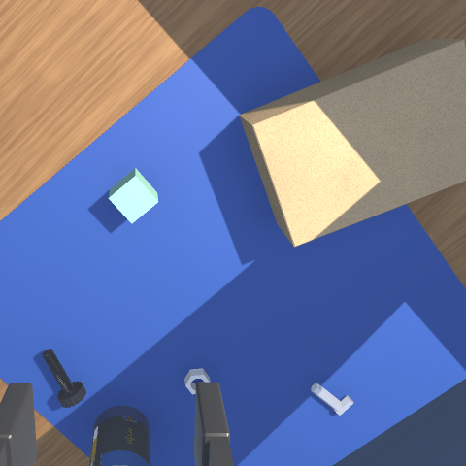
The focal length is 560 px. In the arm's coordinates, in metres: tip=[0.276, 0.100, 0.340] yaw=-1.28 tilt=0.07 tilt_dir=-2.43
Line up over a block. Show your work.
Block: pixel (133, 195)
Spot straight below the gripper: (129, 165)
Gap right in the picture ≈ 0.002 m
Gap up in the picture ≈ -0.017 m
Picture right, in the arm's axes = (cos(yaw), sin(yaw)) = (cos(-1.28), sin(-1.28)) = (0.287, -0.958)
Picture up, in the arm's axes = (-sin(yaw), cos(yaw)) = (0.958, 0.287)
Move = gap right × picture right + gap up × picture up = 0.002 × (0.287, -0.958) + (-0.017) × (0.958, 0.287) = (-0.016, -0.007) m
New position = tip + move = (0.276, 0.100) + (-0.016, -0.007) = (0.260, 0.093) m
Distance to move = √((-0.016)² + (-0.007)²) = 0.017 m
Lined up to begin with (within 0.02 m)? 0.017 < 0.02, so yes
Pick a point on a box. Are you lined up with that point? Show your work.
Box: pixel (367, 139)
Spot straight below the gripper: (129, 165)
Gap right in the picture ≈ 0.162 m
Gap up in the picture ≈ 0.029 m
Picture right, in the arm's axes = (cos(yaw), sin(yaw)) = (cos(-1.28), sin(-1.28)) = (0.287, -0.958)
Picture up, in the arm's axes = (-sin(yaw), cos(yaw)) = (0.958, 0.287)
Move = gap right × picture right + gap up × picture up = 0.162 × (0.287, -0.958) + 0.029 × (0.958, 0.287) = (0.074, -0.147) m
New position = tip + move = (0.276, 0.100) + (0.074, -0.147) = (0.350, -0.047) m
Distance to move = √(0.074² + (-0.147)²) = 0.165 m
Lined up (within 0.02 m)? 0.165 ≥ 0.02, so no
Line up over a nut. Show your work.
Nut: pixel (193, 376)
Spot straight below the gripper: (129, 165)
Gap right in the picture ≈ 0.052 m
Gap up in the picture ≈ -0.185 m
Picture right, in the arm's axes = (cos(yaw), sin(yaw)) = (cos(-1.28), sin(-1.28)) = (0.287, -0.958)
Picture up, in the arm's axes = (-sin(yaw), cos(yaw)) = (0.958, 0.287)
Move = gap right × picture right + gap up × picture up = 0.052 × (0.287, -0.958) + (-0.185) × (0.958, 0.287) = (-0.162, -0.103) m
New position = tip + move = (0.276, 0.100) + (-0.162, -0.103) = (0.114, -0.003) m
Distance to move = √((-0.162)² + (-0.103)²) = 0.192 m
Lined up to begin with (within 0.02 m)? 0.192 ≥ 0.02, so no
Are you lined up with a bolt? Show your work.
Bolt: pixel (68, 387)
Spot straight below the gripper: (129, 165)
Gap right in the picture ≈ -0.056 m
Gap up in the picture ≈ -0.190 m
Picture right, in the arm's axes = (cos(yaw), sin(yaw)) = (cos(-1.28), sin(-1.28)) = (0.287, -0.958)
Picture up, in the arm's axes = (-sin(yaw), cos(yaw)) = (0.958, 0.287)
Move = gap right × picture right + gap up × picture up = -0.056 × (0.287, -0.958) + (-0.190) × (0.958, 0.287) = (-0.198, -0.001) m
New position = tip + move = (0.276, 0.100) + (-0.198, -0.001) = (0.078, 0.099) m
Distance to move = √((-0.198)² + (-0.001)²) = 0.198 m
Lined up (within 0.02 m)? 0.198 ≥ 0.02, so no
